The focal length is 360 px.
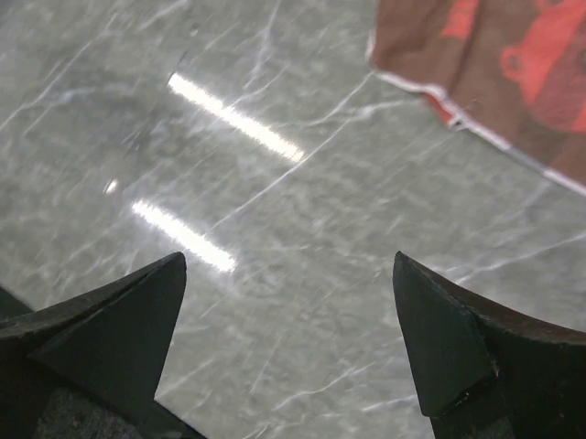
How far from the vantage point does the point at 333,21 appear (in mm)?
414

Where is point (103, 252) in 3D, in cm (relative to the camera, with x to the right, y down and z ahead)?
(-24.9, 4.5, 45.3)

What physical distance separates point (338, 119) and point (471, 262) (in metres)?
0.218

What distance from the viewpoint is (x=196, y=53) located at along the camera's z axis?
436 mm

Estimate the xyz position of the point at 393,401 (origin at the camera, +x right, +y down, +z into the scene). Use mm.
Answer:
(105, 209, 405)

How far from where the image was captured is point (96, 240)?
0.454 metres

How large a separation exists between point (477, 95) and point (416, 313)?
1.155 feet

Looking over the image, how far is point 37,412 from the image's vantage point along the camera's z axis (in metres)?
0.068

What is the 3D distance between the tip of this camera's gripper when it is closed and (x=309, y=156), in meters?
0.283

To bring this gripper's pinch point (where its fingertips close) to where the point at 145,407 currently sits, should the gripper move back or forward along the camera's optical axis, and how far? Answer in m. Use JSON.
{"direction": "back", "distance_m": 0.038}

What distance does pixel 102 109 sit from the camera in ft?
1.487

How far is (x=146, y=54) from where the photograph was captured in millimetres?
445

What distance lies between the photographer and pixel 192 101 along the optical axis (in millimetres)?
437

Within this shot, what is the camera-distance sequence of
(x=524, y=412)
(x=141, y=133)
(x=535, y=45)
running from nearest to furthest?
1. (x=524, y=412)
2. (x=535, y=45)
3. (x=141, y=133)

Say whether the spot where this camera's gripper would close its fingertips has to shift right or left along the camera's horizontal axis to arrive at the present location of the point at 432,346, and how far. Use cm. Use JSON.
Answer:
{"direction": "right", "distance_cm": 4.4}

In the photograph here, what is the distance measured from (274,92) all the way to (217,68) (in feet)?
0.254

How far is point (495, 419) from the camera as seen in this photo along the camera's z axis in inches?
2.86

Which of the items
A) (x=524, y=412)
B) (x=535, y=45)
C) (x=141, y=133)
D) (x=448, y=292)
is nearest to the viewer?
(x=524, y=412)

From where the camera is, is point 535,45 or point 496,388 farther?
point 535,45

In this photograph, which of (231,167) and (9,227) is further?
(9,227)

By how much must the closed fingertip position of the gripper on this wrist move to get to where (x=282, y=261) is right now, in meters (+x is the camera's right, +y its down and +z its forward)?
(-0.015, 0.032, 0.273)

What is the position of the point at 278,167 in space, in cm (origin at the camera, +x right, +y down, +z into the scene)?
(-2.5, -5.8, 42.3)

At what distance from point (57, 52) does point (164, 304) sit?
1.621 ft

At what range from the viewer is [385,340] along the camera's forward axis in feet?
1.332

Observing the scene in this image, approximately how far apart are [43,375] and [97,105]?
1.547 ft

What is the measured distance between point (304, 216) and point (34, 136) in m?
0.372

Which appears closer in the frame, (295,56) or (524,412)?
(524,412)
